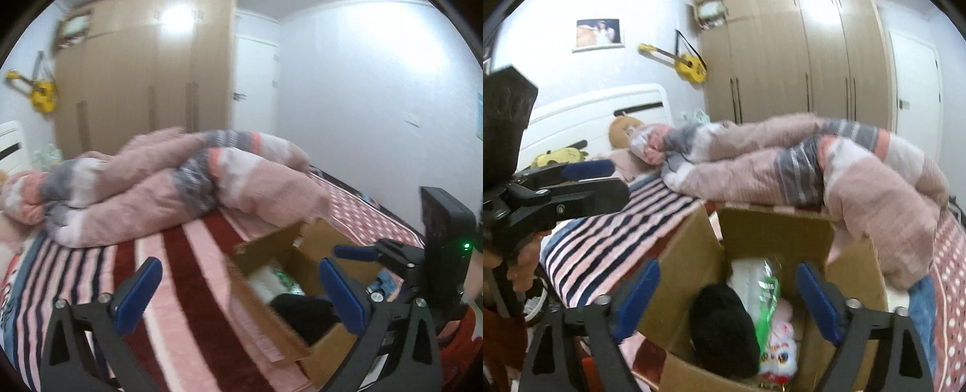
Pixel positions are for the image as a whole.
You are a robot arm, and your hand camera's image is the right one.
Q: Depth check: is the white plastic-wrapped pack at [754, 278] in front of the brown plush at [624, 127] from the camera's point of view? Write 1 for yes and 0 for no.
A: 1
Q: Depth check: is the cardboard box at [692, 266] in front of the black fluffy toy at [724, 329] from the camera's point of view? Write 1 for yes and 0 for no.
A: 0
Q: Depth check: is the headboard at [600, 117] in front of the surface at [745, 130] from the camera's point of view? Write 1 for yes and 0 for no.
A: 0
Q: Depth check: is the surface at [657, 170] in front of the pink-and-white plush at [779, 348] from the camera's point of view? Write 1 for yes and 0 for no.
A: 0
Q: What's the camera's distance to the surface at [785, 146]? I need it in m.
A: Maybe 0.566 m.
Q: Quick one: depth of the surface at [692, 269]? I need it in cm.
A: 19.1 cm.
